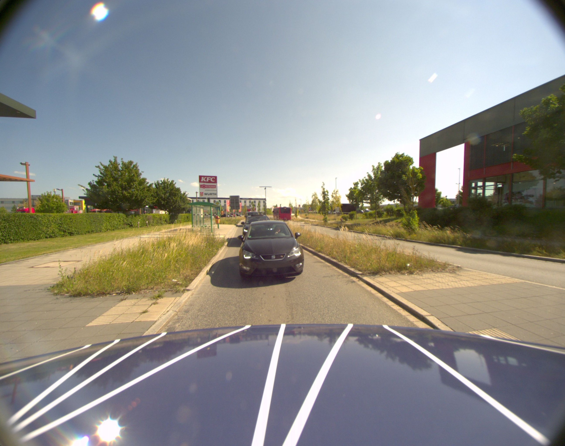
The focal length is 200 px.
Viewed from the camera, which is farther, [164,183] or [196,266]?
[164,183]

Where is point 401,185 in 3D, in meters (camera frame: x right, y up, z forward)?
(12.87, 4.37, 21.69)

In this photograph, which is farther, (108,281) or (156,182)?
(156,182)

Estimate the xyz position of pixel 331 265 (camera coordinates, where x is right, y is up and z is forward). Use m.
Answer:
(1.50, -1.28, 6.26)

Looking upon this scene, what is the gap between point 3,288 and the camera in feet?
14.7

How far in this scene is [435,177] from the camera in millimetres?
27142

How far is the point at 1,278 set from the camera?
16.8 feet

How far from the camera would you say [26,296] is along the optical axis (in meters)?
4.10

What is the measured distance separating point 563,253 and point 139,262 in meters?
14.5

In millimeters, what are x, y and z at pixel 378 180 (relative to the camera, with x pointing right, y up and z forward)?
(10965, 5175, 22802)

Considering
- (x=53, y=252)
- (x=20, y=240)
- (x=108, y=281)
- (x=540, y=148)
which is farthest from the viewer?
(x=540, y=148)

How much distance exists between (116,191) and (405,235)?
23.2m

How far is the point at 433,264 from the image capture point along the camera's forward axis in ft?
18.6

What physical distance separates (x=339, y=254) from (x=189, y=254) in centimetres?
542

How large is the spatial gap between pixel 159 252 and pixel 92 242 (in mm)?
6852

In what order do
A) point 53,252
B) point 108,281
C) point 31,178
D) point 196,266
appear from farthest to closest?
point 31,178
point 53,252
point 196,266
point 108,281

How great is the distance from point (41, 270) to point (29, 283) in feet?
4.49

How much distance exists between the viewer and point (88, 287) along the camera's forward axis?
3683 mm

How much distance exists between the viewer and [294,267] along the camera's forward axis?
4638 mm

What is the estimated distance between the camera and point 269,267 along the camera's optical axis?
176 inches

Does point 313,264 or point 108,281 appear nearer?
point 108,281

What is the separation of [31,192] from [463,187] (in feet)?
141

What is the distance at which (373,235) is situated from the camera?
16.1m
